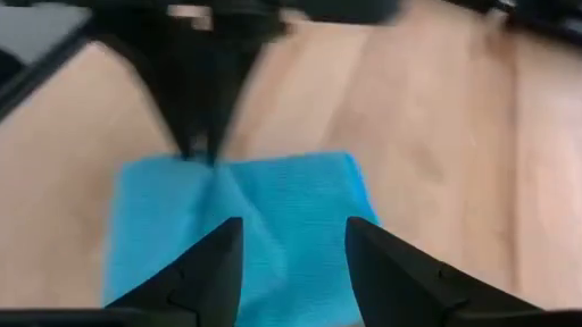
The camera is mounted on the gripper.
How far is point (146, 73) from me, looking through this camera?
Its depth is about 170 millimeters.

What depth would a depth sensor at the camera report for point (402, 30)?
Roughly 355 millimeters.

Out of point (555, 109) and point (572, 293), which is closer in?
Point (572, 293) is closest.

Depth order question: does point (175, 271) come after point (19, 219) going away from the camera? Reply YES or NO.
NO

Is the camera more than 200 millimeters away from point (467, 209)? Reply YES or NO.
YES

